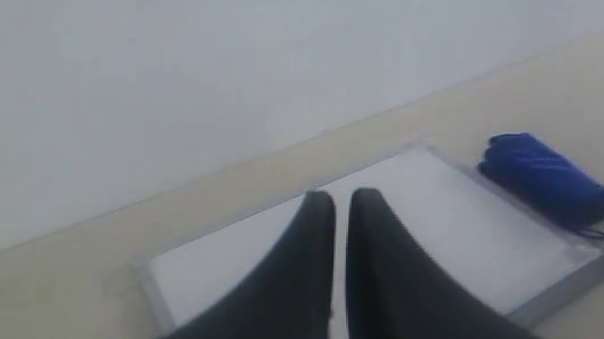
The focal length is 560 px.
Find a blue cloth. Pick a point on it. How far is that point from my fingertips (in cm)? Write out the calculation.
Where the fingertips would meet: pixel (351, 256), depth ≈ 12.0 cm
Blue cloth: pixel (548, 179), depth ≈ 63.9 cm
Forward = object depth − fingertip depth = 63.9 − 12.0 = 51.9 cm
Right of the fingertips ≈ 23.0 cm
Down from the fingertips ≈ 5.0 cm
Straight-line distance = √(forward² + right² + down²) = √(51.9² + 23.0² + 5.0²) = 57.0 cm
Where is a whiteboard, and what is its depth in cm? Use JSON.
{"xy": [460, 236], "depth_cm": 61.0}
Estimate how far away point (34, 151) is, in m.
0.636
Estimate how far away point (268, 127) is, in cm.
78.1
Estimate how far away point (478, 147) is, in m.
0.762
